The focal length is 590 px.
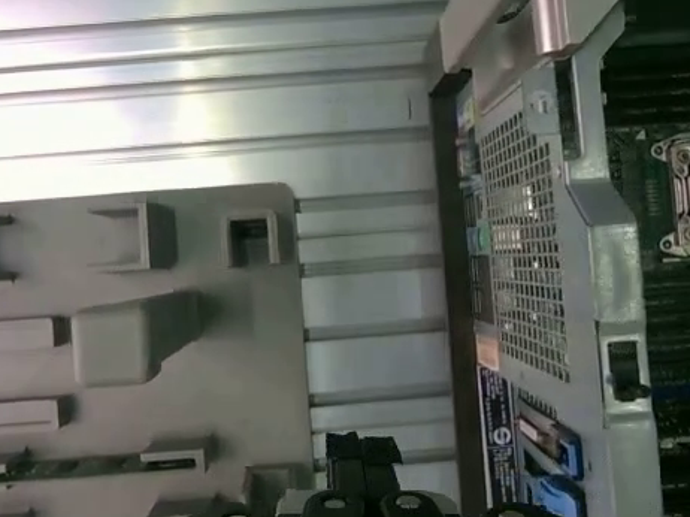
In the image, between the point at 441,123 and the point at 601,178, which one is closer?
the point at 601,178

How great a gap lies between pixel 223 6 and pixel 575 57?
0.231m

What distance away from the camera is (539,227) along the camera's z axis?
0.789 ft

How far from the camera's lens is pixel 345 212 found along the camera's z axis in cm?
36.4

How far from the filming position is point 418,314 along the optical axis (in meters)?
0.366

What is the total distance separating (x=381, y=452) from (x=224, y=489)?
0.230m

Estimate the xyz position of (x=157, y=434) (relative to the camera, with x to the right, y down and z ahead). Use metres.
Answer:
(-0.112, 0.104, 0.352)

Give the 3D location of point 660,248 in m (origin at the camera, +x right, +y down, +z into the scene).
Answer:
(0.187, -0.006, 0.356)

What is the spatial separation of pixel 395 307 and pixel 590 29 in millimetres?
202

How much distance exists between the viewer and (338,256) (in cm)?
36.4

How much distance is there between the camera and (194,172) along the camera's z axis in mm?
358

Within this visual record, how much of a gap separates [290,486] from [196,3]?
0.298 meters

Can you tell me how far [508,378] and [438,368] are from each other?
0.075 m

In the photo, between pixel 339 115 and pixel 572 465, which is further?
pixel 339 115

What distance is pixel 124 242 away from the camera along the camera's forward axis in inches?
13.74

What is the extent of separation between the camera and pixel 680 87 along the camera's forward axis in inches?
14.00

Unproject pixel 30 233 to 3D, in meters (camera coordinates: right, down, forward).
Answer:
(-0.189, -0.015, 0.347)

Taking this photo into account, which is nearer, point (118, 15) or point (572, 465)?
point (572, 465)

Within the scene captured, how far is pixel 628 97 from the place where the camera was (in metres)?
0.354

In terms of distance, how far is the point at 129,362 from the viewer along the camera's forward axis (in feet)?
0.702

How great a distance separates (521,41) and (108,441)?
0.310 m
